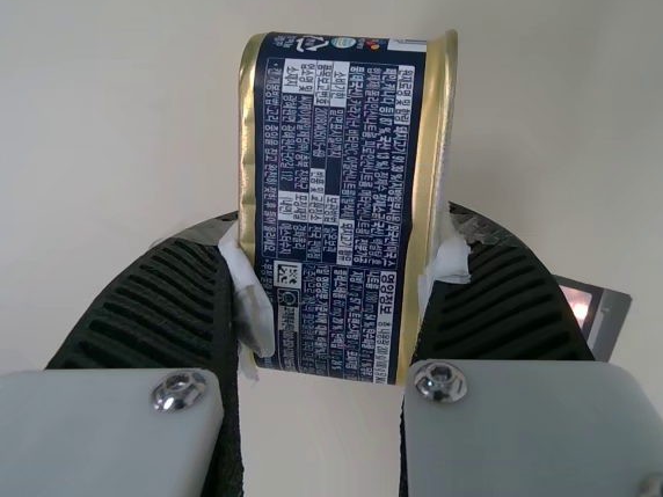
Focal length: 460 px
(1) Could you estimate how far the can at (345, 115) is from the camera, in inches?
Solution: 3.7
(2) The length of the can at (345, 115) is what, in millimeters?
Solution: 76
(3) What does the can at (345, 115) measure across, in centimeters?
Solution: 4.5
